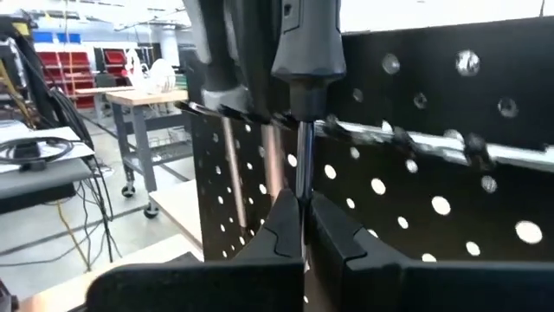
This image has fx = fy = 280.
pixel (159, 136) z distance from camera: 112 inches.
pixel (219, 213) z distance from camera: 9 inches.
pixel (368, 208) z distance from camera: 5 inches.
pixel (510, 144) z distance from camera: 3 inches.
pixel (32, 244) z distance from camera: 77 inches.
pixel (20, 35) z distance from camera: 33 inches.
